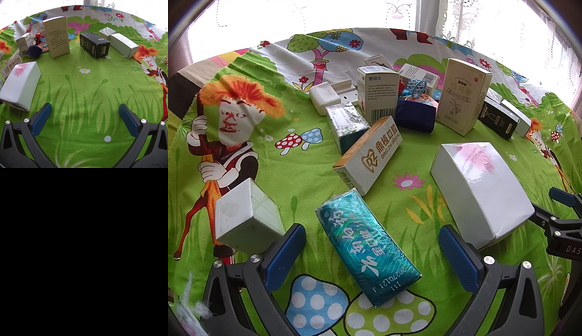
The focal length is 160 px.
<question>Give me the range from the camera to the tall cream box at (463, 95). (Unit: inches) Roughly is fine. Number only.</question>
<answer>6</answer>
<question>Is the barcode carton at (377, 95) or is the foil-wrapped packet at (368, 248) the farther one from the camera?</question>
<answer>barcode carton</answer>
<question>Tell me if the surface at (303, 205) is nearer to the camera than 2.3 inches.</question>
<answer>No</answer>
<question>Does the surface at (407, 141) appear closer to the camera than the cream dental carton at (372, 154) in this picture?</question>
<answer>No</answer>
